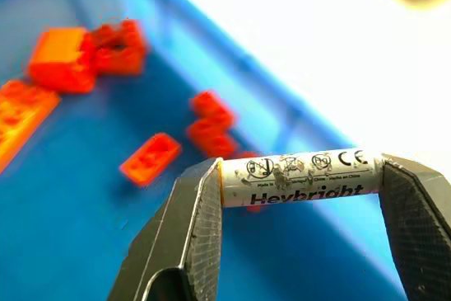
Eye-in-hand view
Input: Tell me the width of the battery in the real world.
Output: That'd be about 1.4 centimeters.
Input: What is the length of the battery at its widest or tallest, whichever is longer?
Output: Best guess, 4.7 centimeters.
